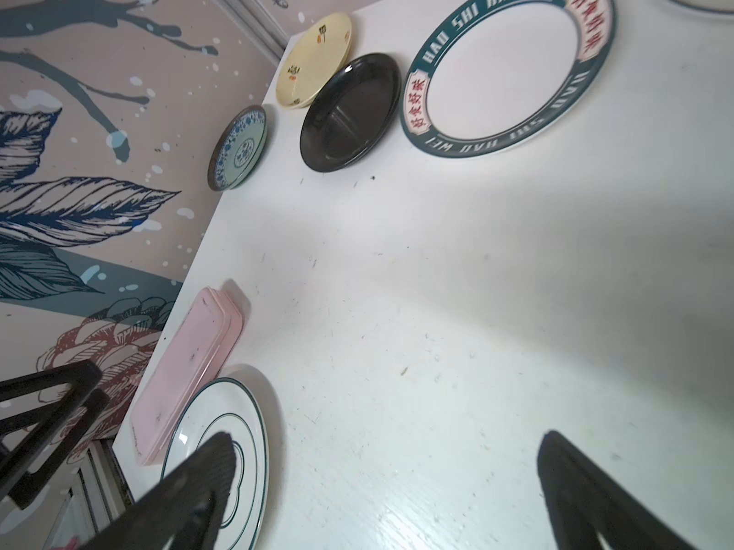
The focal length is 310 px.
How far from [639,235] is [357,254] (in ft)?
0.731

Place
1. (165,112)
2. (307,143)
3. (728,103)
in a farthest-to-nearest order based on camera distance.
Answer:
(165,112) → (307,143) → (728,103)

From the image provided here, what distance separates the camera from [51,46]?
42.3cm

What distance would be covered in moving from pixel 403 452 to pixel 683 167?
0.832ft

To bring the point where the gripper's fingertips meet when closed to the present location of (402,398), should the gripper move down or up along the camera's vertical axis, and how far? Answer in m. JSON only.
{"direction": "down", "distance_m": 0.041}

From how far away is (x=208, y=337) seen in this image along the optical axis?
0.374 meters

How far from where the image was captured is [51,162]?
1.464ft

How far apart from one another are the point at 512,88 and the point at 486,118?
0.103 ft

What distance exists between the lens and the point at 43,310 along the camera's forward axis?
472 mm

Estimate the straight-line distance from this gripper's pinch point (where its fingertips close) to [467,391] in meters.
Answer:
0.138

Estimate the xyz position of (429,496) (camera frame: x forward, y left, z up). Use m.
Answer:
(0.210, -0.043, -0.142)

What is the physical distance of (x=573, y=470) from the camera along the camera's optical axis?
2.95 inches

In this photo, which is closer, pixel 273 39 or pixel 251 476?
pixel 251 476

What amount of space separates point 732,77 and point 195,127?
2.155 feet

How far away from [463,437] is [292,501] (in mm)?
166

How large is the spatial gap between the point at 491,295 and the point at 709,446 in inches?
5.06

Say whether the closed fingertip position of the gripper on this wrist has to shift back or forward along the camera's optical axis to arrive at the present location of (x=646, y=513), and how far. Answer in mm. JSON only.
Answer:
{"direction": "back", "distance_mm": 34}

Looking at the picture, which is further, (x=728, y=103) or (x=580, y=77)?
(x=580, y=77)

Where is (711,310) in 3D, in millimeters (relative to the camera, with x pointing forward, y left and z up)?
(151, -183, -17)

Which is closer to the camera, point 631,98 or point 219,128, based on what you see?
point 631,98

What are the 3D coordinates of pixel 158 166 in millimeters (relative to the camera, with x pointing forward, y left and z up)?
(530, 341, 168)

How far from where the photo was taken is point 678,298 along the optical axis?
0.526ft

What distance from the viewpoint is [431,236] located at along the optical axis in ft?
0.880

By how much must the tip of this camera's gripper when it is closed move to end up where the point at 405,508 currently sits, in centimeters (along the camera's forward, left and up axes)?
(12.2, -2.2, -10.4)

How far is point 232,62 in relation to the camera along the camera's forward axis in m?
0.572

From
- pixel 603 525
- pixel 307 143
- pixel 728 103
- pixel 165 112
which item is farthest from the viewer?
pixel 165 112

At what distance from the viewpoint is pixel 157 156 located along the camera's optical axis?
1.724 feet
